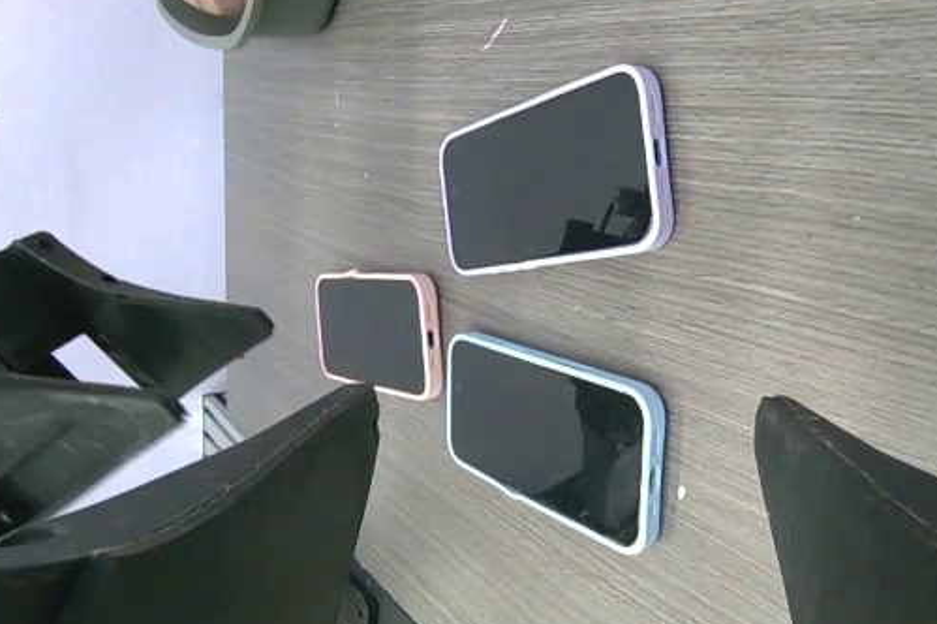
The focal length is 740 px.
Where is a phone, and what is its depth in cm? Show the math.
Position in the image: (560, 179)
Opposite edges: (544, 94), (567, 262)
Span in pixels = sqrt((567 - 544)^2 + (262 - 94)^2) = 170 px
Physical span ≈ 7.5 cm
Distance = focal length * physical span / span in pixels = 740 * 7.5 / 170 = 32.6 cm
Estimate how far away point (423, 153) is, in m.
0.428
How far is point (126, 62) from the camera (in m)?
0.666
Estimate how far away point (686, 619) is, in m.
0.310
